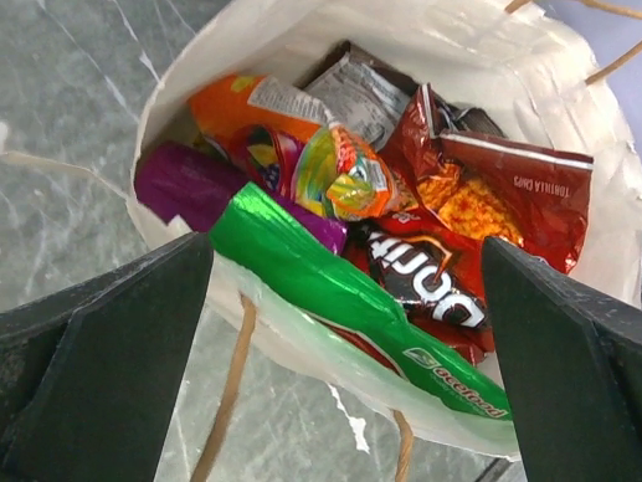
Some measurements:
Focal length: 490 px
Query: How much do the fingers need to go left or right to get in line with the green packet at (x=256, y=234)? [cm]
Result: Left: 5 centimetres
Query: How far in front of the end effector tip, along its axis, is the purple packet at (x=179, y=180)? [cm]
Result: Around 9 centimetres
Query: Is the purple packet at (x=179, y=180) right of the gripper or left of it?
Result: Left
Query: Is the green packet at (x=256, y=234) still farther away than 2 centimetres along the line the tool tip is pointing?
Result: Yes
